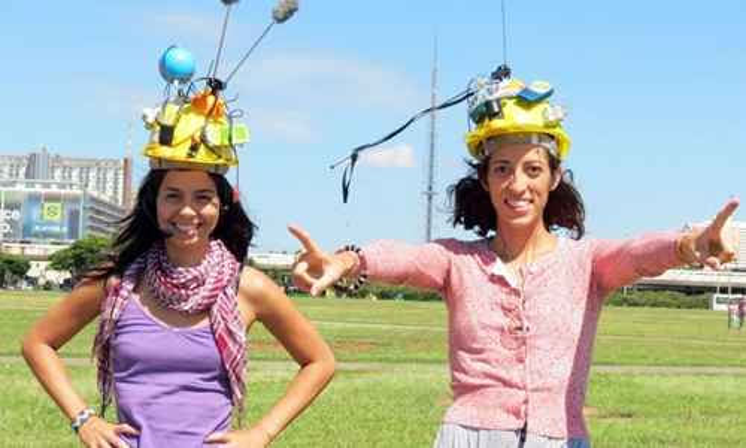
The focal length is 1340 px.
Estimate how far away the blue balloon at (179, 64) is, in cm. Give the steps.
Edge pixels: (158, 64), (196, 65)
Physical size: about 12.0 cm
Size in pixels = sqrt((196 - 158)^2 + (65 - 64)^2) = 38 px
Distance from the camera = focal length * physical size / size in pixels = 1340 * 12.0 / 38 = 423.2 cm
